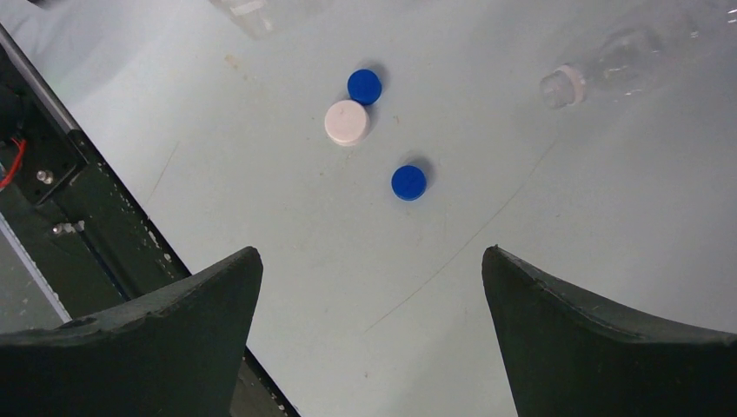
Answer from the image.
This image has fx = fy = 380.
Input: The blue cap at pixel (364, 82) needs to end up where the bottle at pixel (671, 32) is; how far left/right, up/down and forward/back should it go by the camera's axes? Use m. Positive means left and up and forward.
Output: (-0.257, 0.035, -0.025)
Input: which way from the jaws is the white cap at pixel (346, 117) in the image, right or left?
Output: left
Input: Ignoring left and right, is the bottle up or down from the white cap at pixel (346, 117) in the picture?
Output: up
